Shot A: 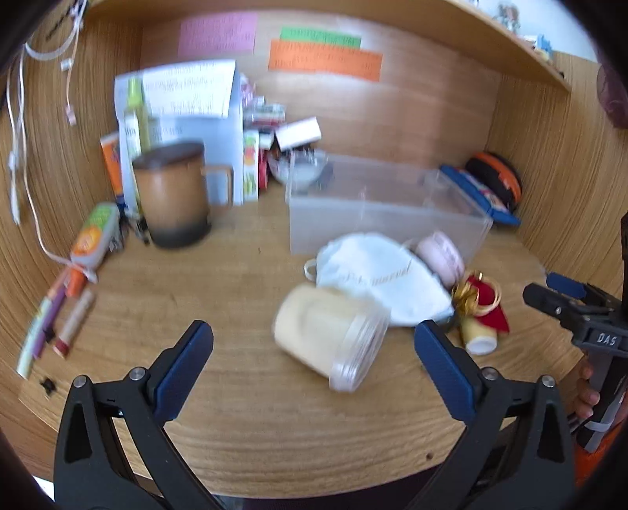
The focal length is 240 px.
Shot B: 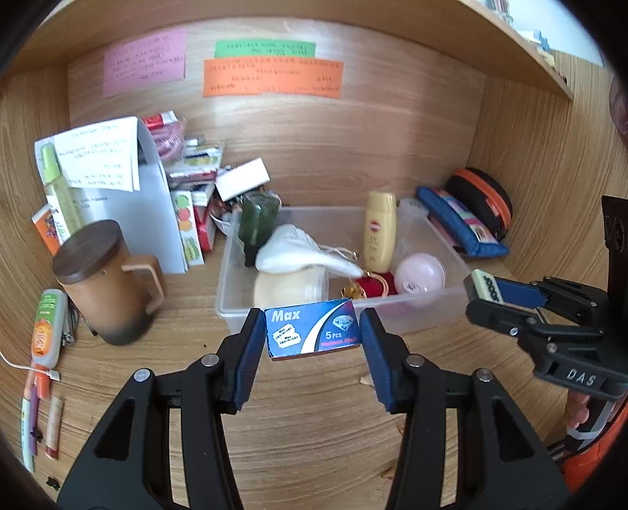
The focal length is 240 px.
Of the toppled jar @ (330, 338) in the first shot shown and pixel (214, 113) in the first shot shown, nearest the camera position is the toppled jar @ (330, 338) in the first shot shown.
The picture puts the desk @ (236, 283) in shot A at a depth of 24 cm.
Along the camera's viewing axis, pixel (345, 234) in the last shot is 34 cm out.
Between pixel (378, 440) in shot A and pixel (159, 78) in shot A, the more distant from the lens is pixel (159, 78) in shot A.
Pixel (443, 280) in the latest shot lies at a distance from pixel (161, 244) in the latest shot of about 35 cm.
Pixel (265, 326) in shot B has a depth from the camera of 12 cm.
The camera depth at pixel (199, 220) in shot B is 29 cm.
